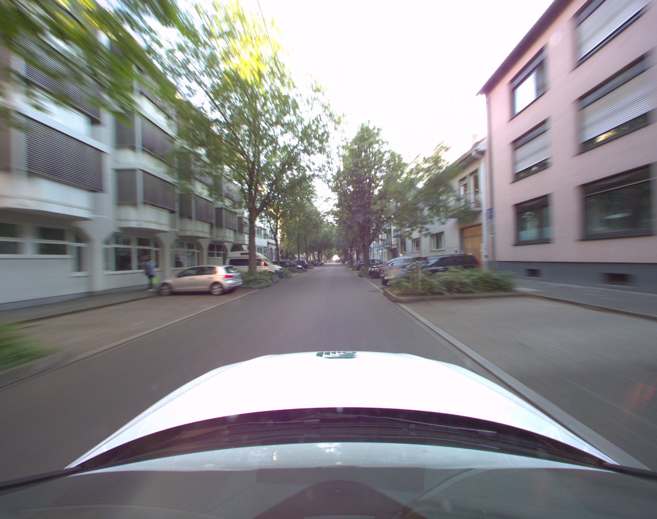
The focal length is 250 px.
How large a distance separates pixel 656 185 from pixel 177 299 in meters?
16.6

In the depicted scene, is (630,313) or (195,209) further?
(195,209)

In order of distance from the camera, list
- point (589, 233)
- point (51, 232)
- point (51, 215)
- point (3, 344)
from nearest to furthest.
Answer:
point (3, 344)
point (589, 233)
point (51, 215)
point (51, 232)

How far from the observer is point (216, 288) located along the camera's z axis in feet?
39.3

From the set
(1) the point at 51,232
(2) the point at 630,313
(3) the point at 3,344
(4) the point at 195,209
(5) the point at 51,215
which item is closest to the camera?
(3) the point at 3,344

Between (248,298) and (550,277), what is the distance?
41.6 ft

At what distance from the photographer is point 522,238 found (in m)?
11.8

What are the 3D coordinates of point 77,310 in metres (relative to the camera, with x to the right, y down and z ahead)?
(-8.58, 1.74, 8.25)

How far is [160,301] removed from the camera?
10.3 metres

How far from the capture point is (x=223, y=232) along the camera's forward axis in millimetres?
22126

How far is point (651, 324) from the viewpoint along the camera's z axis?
15.5 feet

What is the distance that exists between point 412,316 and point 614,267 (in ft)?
22.8

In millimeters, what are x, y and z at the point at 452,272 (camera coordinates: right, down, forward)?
(4732, 551, 9739)

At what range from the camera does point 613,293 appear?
701cm

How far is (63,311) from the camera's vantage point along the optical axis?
7.96 m

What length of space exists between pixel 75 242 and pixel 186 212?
6.61 m

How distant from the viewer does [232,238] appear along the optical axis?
23.7 m

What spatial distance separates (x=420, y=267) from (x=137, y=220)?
14.1 metres

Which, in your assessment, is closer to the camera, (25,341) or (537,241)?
(25,341)

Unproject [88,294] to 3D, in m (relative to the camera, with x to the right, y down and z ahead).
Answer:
(-11.20, 1.64, 11.23)

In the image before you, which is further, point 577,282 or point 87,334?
point 577,282

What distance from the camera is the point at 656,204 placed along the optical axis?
657cm

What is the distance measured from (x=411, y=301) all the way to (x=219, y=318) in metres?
5.97
